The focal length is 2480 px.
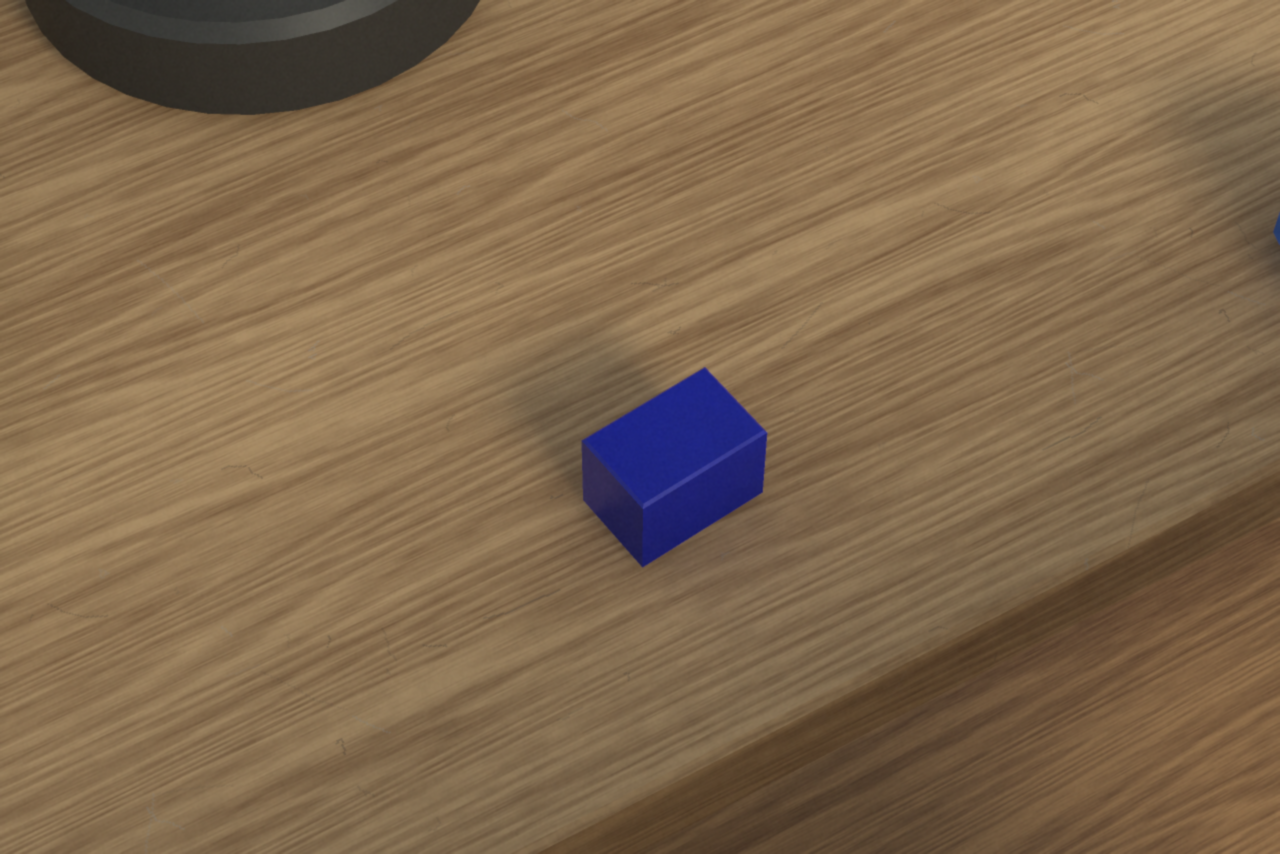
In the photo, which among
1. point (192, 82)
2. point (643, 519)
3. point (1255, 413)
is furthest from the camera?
point (192, 82)

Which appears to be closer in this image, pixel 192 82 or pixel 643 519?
pixel 643 519

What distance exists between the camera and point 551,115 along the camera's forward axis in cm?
67.9

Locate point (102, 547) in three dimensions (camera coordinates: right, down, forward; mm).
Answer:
(-129, 29, 596)

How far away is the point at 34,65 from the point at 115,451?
13.7 centimetres

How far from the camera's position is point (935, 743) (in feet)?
4.379

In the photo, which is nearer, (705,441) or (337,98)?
(705,441)

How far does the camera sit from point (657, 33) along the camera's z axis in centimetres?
69.7

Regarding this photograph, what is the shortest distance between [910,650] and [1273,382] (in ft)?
0.408

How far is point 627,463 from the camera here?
0.579 m

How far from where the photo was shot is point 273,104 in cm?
67.1

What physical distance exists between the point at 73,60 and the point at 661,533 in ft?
0.741

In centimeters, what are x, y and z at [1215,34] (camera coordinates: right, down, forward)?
(16.2, -11.0, 69.8)

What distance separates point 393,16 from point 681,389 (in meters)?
0.146

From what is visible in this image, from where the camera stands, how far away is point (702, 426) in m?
0.585

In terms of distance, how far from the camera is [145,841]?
21.69 inches

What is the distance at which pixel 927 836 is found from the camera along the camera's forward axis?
51.27 inches

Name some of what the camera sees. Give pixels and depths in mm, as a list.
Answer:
- block (673,466): 578 mm
